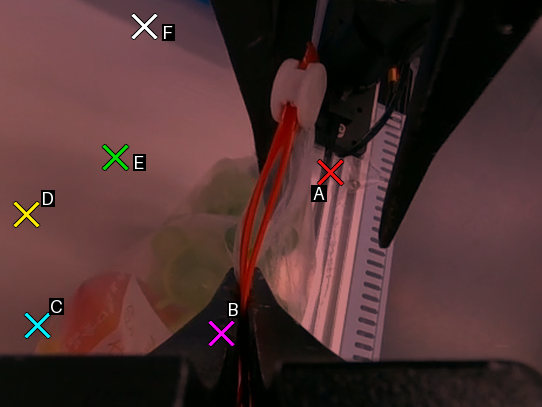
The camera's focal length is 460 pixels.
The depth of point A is 17.7 inches.
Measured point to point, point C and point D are 3.2 inches apart.
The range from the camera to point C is 12.2 inches.
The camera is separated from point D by 13.1 inches.
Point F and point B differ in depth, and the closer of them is point B.
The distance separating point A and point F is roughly 8.7 inches.
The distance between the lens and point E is 14.7 inches.
